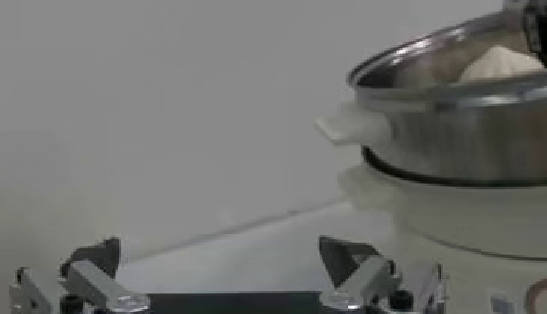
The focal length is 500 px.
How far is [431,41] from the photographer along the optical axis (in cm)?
56.6

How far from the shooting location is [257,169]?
76.2cm

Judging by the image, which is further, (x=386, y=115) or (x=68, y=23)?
(x=68, y=23)

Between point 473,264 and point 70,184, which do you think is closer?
point 473,264

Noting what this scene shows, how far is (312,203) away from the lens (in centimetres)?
78.5

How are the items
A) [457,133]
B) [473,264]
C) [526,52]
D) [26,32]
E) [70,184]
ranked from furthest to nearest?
1. [70,184]
2. [26,32]
3. [526,52]
4. [473,264]
5. [457,133]

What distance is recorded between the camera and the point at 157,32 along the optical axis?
688 mm

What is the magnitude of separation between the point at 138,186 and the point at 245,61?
0.823 feet

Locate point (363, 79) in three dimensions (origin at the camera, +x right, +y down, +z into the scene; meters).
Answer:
(0.083, -0.074, 0.491)

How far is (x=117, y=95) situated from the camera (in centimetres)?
70.7

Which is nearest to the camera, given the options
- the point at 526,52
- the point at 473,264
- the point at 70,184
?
the point at 473,264

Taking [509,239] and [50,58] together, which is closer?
[509,239]

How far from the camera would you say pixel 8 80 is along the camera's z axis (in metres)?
0.68

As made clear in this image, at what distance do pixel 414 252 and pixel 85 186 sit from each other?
0.50 meters

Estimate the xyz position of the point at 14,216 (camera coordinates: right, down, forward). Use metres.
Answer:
(-0.411, 0.096, 0.741)

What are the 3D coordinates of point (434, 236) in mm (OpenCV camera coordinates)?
(121, 60, 413)

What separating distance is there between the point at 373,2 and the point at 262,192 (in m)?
0.32

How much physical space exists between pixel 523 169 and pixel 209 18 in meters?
0.47

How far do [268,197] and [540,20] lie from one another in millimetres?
475

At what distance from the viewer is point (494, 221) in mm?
370

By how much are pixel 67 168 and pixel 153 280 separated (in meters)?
0.22

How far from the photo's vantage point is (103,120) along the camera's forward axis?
715mm

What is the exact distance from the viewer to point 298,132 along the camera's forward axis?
75.1cm
